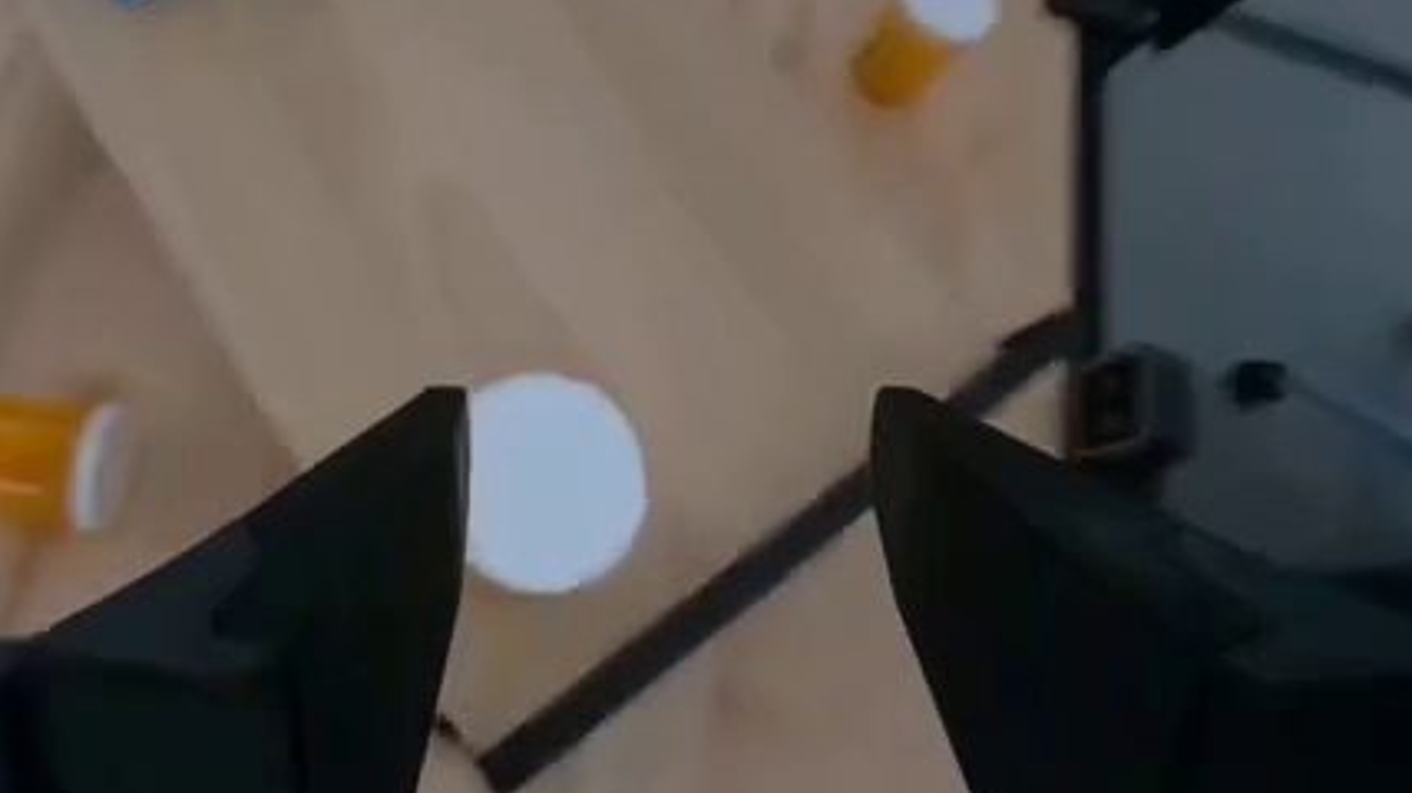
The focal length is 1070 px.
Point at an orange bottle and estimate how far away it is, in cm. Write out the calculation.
Location: (18, 460)
Endpoints: (11, 522), (18, 396)
Span in the image = √((18 - 11)² + (522 - 396)²) = 126 px
Physical span ≈ 4.4 cm
Distance = focal length · physical span / span in the image = 1070 · 4.4 / 126 = 37.4 cm
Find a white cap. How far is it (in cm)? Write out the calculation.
Location: (553, 441)
Endpoints: (557, 378), (557, 593)
Span in the image = 593 - 378 = 215 px
Physical span ≈ 4.5 cm
Distance = focal length · physical span / span in the image = 1070 · 4.5 / 215 = 22.4 cm
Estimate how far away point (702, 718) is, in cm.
41.5
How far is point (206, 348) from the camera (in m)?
0.429
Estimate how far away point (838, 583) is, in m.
0.446
